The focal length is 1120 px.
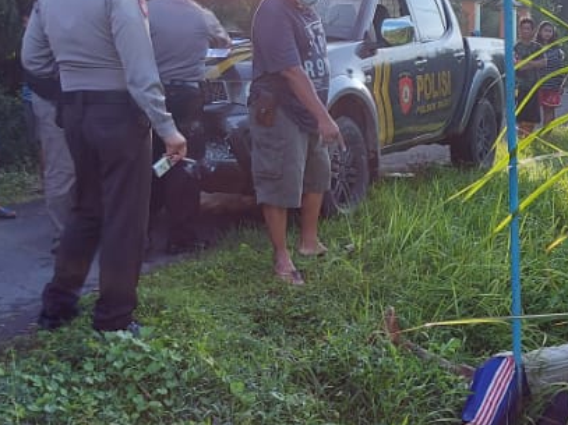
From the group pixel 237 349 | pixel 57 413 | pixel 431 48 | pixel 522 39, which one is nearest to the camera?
pixel 57 413

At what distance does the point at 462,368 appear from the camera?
14.6 ft

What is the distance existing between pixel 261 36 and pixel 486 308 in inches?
73.8

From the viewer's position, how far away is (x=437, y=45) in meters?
9.20

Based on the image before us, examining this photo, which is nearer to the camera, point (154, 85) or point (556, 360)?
point (556, 360)

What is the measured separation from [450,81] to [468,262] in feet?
12.8

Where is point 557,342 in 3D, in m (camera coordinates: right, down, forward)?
(1.21, 0.58, 4.86)

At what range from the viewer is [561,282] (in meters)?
5.43

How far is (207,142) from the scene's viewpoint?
731 cm

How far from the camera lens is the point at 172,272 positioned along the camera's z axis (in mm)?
6258

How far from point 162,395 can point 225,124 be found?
332 cm

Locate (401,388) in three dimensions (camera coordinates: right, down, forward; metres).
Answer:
(0.45, 0.67, 4.26)

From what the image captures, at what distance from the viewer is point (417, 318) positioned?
17.0ft

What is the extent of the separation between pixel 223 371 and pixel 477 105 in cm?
650

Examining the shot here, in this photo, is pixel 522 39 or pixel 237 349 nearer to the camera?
pixel 237 349

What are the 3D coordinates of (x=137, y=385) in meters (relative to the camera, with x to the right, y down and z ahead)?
(-0.53, 0.63, 4.20)

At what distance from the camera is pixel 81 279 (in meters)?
5.21

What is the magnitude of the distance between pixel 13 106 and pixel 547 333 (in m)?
8.13

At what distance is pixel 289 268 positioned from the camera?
5.99 m

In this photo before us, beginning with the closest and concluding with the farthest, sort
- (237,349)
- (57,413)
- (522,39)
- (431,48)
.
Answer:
(57,413)
(237,349)
(431,48)
(522,39)

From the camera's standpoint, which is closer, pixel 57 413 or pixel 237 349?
pixel 57 413

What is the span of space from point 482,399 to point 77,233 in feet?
7.01

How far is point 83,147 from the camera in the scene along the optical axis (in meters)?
5.01
